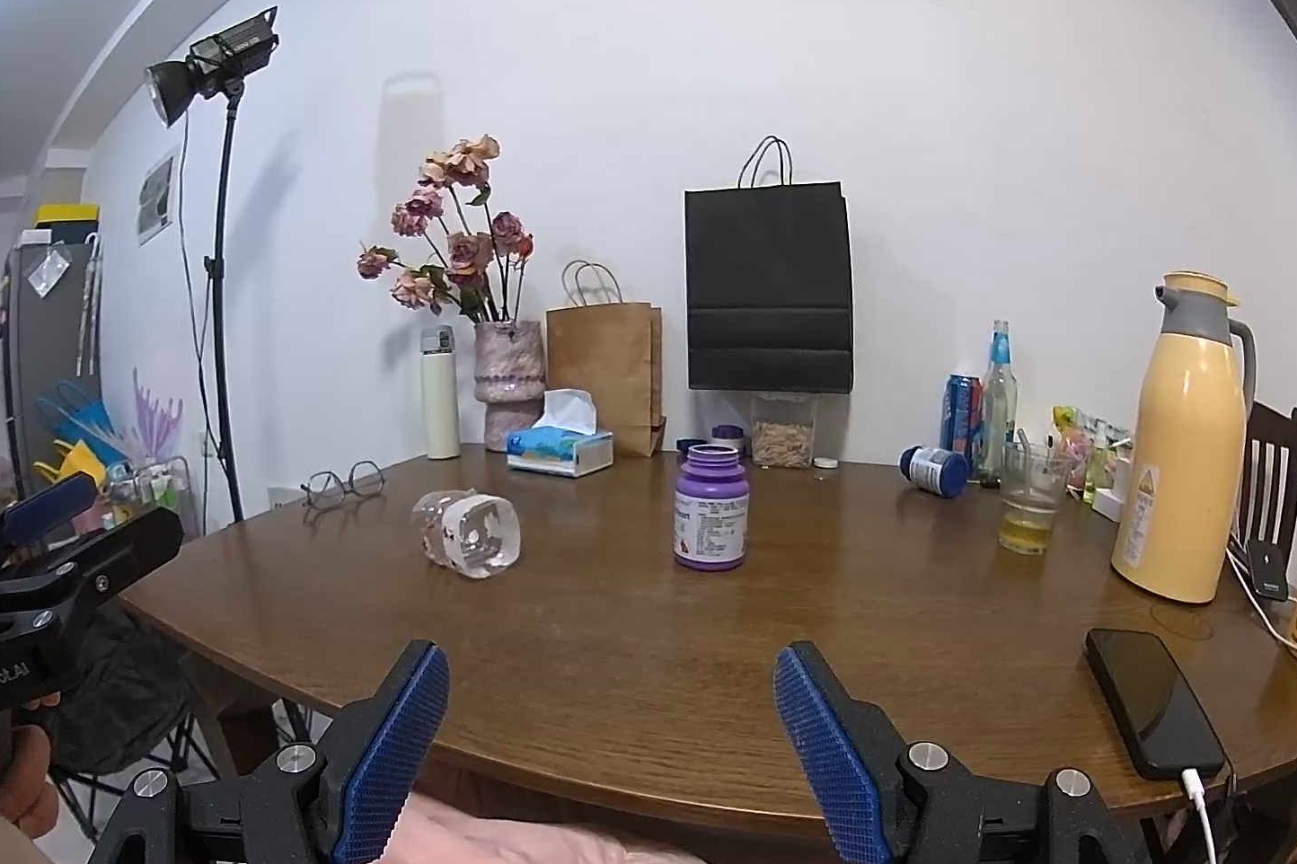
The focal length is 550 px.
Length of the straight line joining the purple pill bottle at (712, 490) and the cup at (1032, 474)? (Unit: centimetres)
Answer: 35.1 centimetres.
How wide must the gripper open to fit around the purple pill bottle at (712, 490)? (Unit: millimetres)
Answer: 61 millimetres.
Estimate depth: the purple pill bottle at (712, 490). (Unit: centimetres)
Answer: 44.3 centimetres.
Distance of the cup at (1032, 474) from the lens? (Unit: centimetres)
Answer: 44.8 centimetres.
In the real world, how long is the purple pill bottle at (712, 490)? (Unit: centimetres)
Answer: 10.4 centimetres.
